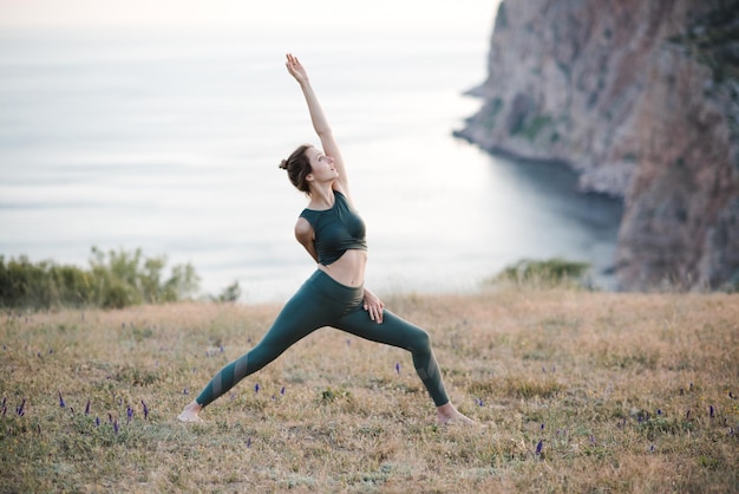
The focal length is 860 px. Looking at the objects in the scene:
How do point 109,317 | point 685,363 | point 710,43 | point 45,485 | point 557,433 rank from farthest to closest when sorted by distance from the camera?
point 710,43 → point 109,317 → point 685,363 → point 557,433 → point 45,485

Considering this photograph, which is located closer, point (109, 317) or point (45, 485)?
point (45, 485)

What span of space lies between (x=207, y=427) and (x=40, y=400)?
1.61 meters

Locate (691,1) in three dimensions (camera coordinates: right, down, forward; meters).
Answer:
(25.23, -19.21, 67.44)

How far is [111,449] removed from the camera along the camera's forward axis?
236 inches

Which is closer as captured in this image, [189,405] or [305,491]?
[305,491]

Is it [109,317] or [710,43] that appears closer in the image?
[109,317]

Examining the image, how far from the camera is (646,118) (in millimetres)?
66750

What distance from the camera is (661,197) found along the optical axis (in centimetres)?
6500

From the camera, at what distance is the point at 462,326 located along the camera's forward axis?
10352mm

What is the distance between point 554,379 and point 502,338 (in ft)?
5.66

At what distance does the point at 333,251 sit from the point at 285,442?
1445mm

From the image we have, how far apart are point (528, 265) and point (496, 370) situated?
1220 inches

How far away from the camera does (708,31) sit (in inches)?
2494

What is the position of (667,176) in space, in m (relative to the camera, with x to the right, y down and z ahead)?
(22.47, -5.30, 64.81)

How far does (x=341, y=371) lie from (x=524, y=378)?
5.80ft

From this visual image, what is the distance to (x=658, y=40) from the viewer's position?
2645 inches

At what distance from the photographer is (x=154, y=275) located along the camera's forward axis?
19.2 meters

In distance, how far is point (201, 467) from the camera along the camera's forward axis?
5727 mm

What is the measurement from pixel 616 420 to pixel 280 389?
2.88 metres

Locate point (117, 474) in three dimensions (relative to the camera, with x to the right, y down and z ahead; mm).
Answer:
(-1650, 1488, 5629)

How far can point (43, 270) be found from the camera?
1547 cm

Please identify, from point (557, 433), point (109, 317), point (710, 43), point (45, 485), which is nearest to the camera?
point (45, 485)
